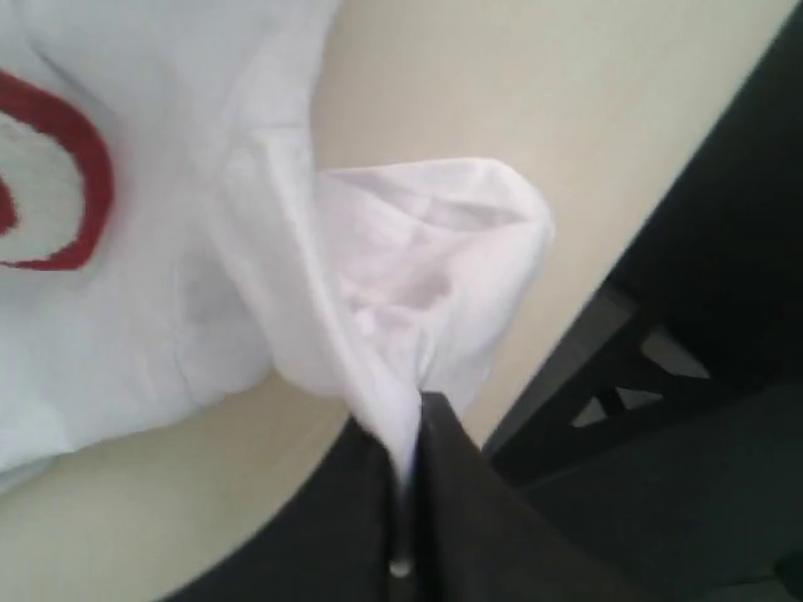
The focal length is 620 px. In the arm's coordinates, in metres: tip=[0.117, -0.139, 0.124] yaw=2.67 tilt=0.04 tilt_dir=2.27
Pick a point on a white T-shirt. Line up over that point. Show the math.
White T-shirt: pixel (415, 250)
Going straight down, the gripper lands at: (392, 237)
Error right in the image ~ 0.009 m
Error up in the image ~ -0.004 m
Image right, in the arm's axes = (cos(yaw), sin(yaw)) = (cos(2.67), sin(2.67)) = (-0.891, 0.454)
Image up, in the arm's axes = (-sin(yaw), cos(yaw)) = (-0.454, -0.891)
Move = error right * image right + error up * image up = 0.009 * (-0.891, 0.454) + (-0.004) * (-0.454, -0.891) = (-0.006, 0.008) m
Target = tip + move = (0.117, -0.139) + (-0.006, 0.008) = (0.111, -0.131) m
Length of the move = sqrt((-0.006)**2 + 0.008**2) = 0.010 m
Already lined up (within 0.02 m)? 0.010 < 0.02, so yes
